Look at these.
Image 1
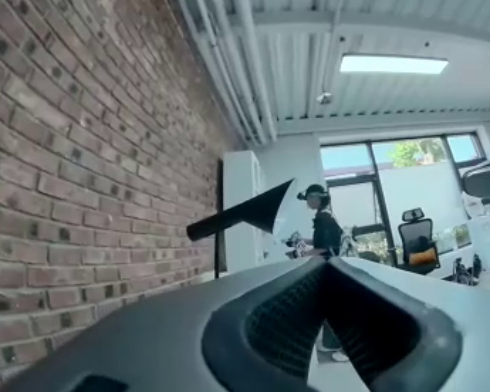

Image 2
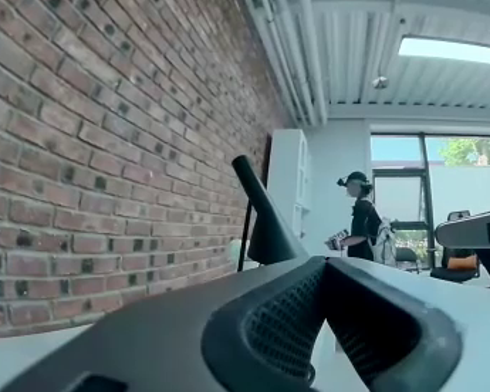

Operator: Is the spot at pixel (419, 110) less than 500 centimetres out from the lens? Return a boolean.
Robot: True
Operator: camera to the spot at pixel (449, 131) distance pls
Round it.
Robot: That's 226 centimetres.
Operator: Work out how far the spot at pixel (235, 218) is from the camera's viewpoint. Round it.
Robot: 148 centimetres from the camera.
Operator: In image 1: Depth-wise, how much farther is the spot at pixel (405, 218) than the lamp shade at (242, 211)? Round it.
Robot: My estimate is 201 centimetres.
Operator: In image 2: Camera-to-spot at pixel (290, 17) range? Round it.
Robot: Looks like 123 centimetres.
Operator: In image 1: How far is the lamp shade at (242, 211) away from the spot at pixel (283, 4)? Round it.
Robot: I'd say 184 centimetres.
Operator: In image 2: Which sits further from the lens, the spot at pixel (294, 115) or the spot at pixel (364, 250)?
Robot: I think the spot at pixel (294, 115).
